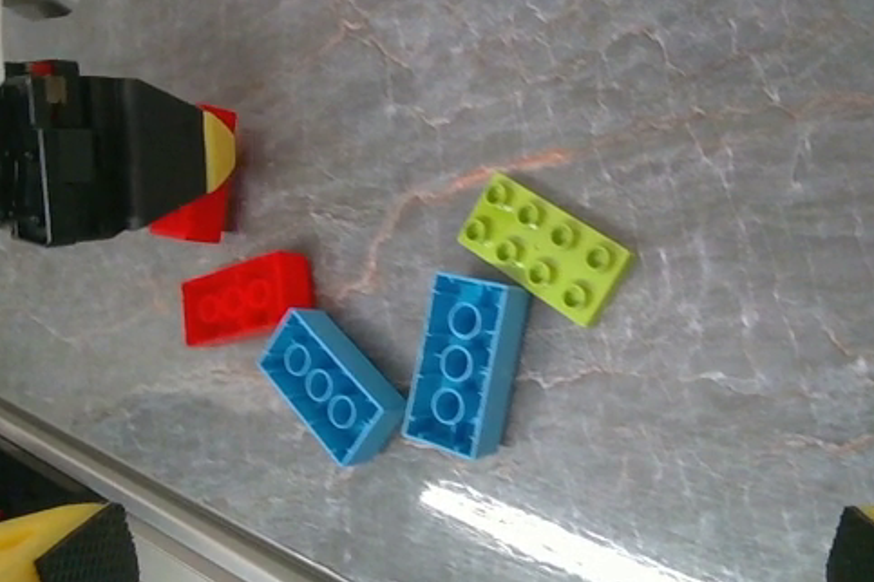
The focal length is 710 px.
If the arm on the image's right takes whichever of the two is further right, which does it take, the lime green brick at pixel column 561, row 259 or the red lego at pixel column 239, row 300? The lime green brick.
If the picture were rotated 90 degrees to the left, would the light blue lego at pixel column 467, row 358 sit above or below the red lego at pixel column 239, row 300? Above.
Cropping in from just one edge, from which edge, top or bottom, would the lime green brick at pixel column 561, row 259 survive longer than the light blue lego at pixel column 467, row 358? Bottom.
